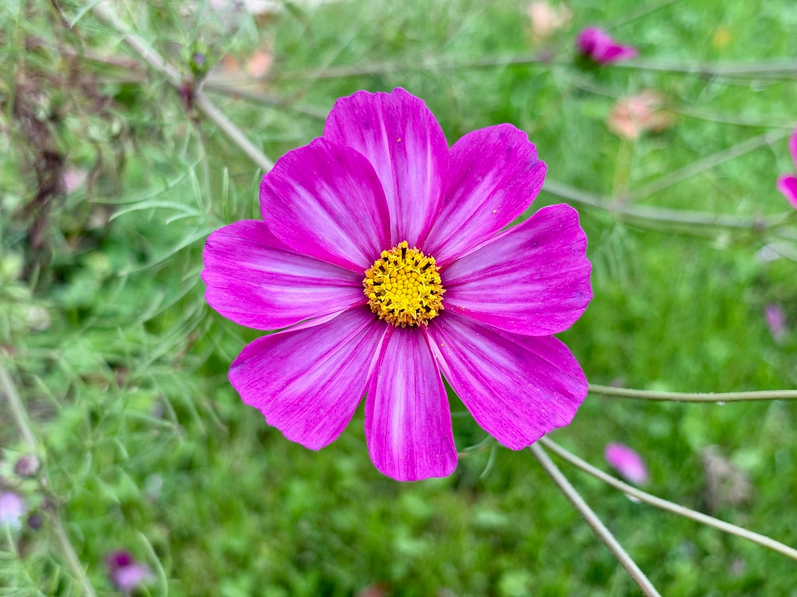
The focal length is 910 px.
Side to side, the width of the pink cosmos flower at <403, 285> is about 0.07 m.
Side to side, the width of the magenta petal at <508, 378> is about 0.02 m.
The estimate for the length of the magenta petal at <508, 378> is 0.03 m.
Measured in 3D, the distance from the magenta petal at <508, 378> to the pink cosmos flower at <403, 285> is 0.03 m.
